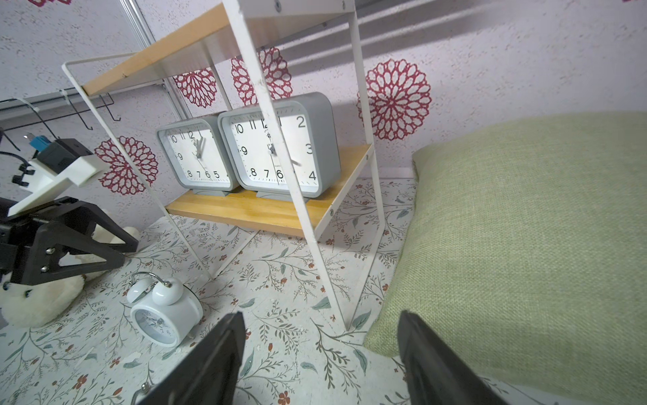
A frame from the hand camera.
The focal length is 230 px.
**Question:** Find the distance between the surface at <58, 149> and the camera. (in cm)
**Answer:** 24.5 cm

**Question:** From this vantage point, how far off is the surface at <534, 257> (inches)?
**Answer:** 7.4 in

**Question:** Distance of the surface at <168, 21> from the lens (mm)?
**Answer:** 680 mm

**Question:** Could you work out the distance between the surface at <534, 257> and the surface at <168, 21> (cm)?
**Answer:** 97.1 cm

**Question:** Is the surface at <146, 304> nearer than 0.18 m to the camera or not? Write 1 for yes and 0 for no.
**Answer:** 0

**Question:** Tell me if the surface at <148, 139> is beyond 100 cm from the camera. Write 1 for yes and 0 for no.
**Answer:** 0

